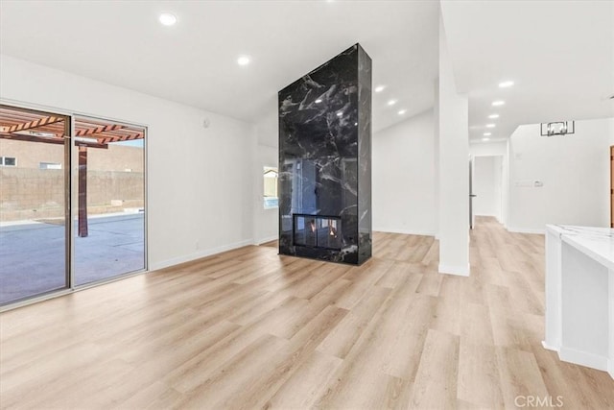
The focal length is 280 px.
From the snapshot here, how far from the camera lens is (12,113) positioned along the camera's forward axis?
9.93ft

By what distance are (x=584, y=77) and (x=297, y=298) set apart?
14.3ft

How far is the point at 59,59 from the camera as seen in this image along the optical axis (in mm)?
3088

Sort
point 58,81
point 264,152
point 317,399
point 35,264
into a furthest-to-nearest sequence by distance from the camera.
point 264,152, point 35,264, point 58,81, point 317,399

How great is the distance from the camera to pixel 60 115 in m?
3.35

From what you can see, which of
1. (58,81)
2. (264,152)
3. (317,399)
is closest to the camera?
(317,399)

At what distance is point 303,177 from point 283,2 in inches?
101

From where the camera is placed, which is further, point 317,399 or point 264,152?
point 264,152

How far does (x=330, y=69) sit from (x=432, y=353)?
4.14 m

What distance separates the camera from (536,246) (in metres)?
5.91

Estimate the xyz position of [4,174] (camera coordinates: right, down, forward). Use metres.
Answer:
(-3.16, -0.32, 2.96)

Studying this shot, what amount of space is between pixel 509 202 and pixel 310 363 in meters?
8.11

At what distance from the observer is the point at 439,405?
1575 mm

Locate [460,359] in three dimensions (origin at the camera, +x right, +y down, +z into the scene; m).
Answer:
(1.10, 1.10, 2.02)

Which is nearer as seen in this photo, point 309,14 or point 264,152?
point 309,14

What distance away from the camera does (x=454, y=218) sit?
13.1 feet

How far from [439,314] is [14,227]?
469cm

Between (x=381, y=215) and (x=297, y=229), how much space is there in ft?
12.5

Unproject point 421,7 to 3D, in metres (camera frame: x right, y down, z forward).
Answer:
(1.46, -2.52, 3.61)

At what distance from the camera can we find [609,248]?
147cm

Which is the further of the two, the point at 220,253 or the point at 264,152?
the point at 264,152

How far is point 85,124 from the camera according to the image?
370 centimetres

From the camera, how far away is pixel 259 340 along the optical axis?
2283 millimetres
